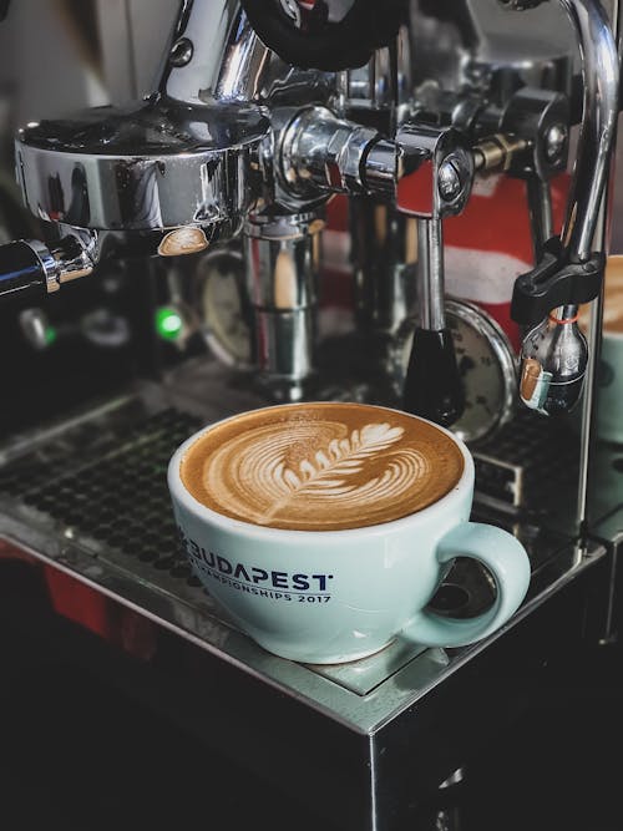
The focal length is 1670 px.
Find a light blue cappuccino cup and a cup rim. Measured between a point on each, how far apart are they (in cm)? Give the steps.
Light blue cappuccino cup: pixel (348, 572), depth: about 54.6 cm
Cup rim: pixel (304, 533), depth: about 54.5 cm
Difference in the image plane: about 1.9 cm
Depth difference = 54.6 - 54.5 = 0.1 cm
Total distance = sqrt(difference in the image plane^2 + depth difference^2) = sqrt(1.9^2 + 0.1^2) = 1.9 cm
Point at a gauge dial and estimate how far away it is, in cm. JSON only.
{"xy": [474, 368], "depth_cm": 68.2}
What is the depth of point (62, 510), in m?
0.703
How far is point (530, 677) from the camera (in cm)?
63.7
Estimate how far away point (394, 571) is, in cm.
55.1
